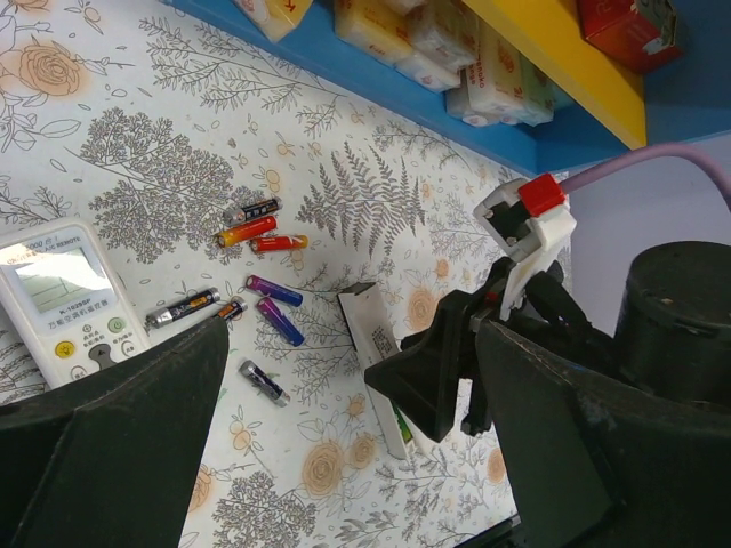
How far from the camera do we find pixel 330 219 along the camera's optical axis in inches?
14.26

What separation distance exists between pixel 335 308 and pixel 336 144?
0.136 metres

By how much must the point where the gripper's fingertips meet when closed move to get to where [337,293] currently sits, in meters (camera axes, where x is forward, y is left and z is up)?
(0.212, 0.014, 0.005)

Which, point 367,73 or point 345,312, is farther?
point 367,73

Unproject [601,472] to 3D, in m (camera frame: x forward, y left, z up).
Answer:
(0.075, -0.041, -0.033)

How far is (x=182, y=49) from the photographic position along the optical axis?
0.285 m

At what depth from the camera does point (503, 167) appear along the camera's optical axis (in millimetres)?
564

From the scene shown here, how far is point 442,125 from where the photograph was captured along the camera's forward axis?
458 millimetres

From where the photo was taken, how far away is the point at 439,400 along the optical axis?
0.280m

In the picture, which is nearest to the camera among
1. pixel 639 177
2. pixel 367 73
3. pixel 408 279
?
pixel 367 73

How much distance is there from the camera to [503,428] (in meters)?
0.125

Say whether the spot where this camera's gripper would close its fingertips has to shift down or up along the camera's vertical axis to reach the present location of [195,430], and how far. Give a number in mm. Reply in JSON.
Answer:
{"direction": "down", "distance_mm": 24}

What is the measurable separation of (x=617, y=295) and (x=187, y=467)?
0.728 meters

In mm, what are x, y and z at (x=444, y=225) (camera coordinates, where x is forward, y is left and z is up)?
(471, -93, 55)

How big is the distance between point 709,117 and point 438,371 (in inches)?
17.16

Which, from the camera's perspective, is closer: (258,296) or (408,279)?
(258,296)

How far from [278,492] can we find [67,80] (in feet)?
0.938

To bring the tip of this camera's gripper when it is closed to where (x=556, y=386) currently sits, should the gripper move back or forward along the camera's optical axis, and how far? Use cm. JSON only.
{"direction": "back", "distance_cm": 5.8}

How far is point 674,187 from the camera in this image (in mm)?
649

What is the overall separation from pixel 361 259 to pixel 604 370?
0.206 metres

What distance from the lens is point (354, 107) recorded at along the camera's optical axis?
0.390 meters

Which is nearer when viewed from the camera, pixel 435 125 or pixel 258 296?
pixel 258 296

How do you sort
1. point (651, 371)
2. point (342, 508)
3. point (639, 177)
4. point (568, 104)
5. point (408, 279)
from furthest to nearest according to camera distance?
1. point (639, 177)
2. point (568, 104)
3. point (408, 279)
4. point (342, 508)
5. point (651, 371)

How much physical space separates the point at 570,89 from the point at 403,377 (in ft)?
0.918

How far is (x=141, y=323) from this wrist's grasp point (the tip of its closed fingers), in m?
0.145

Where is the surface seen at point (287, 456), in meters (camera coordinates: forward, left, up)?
(0.319, 0.050, -0.127)

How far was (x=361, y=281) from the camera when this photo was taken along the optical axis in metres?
0.382
